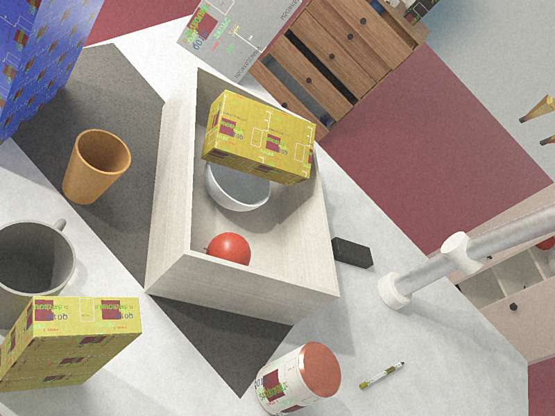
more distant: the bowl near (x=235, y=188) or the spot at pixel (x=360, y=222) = spot at pixel (x=360, y=222)
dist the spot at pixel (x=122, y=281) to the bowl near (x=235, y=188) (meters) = 0.296
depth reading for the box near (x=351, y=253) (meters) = 0.954
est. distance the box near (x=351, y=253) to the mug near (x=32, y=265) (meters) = 0.586
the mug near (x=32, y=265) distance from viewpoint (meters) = 0.579
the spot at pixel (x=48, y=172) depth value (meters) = 0.663
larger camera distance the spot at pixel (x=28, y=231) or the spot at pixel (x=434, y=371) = spot at pixel (x=434, y=371)
